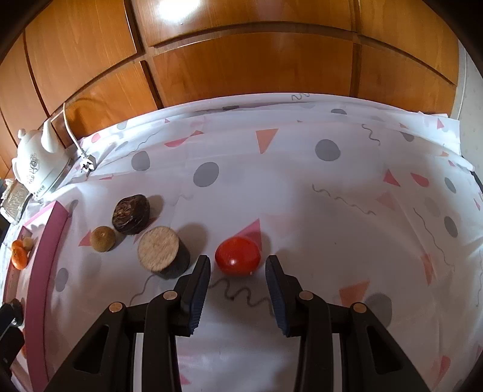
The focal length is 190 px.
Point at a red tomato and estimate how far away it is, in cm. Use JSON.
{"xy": [237, 256], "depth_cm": 11.4}
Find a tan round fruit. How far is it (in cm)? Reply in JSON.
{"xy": [103, 237], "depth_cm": 14.0}
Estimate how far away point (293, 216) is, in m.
0.150
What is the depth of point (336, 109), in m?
0.250
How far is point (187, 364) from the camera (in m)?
0.088
